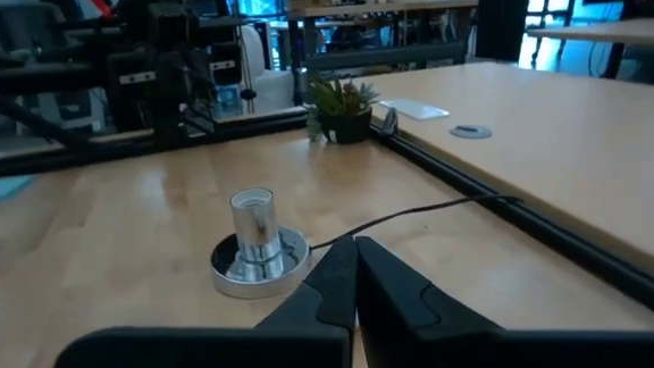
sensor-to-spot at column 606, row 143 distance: 62.3 cm
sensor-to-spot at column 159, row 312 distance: 32.2 cm
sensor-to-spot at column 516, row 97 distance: 93.4 cm
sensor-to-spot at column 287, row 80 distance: 238.5 cm
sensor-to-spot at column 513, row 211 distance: 42.2 cm
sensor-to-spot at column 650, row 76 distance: 258.3 cm
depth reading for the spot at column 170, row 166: 63.1 cm
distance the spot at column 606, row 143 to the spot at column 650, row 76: 271.8 cm
